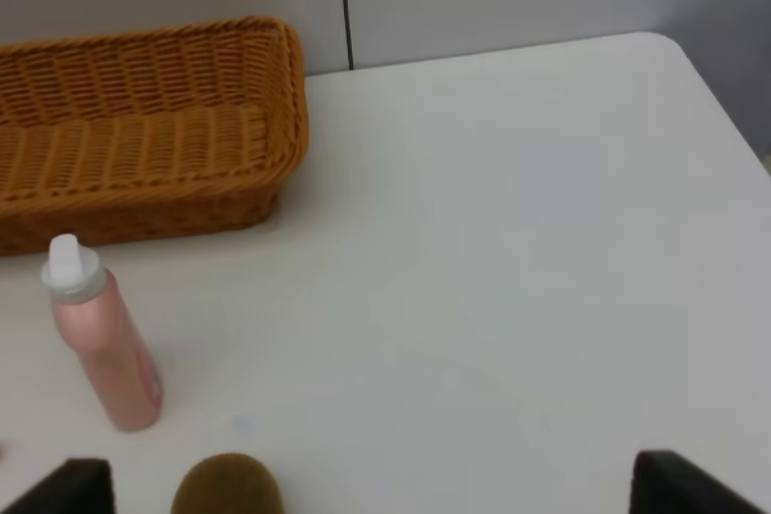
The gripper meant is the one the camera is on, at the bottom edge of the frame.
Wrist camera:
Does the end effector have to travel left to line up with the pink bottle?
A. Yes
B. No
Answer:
A. Yes
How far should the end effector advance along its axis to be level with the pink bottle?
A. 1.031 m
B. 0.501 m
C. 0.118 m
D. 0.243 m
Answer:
D. 0.243 m
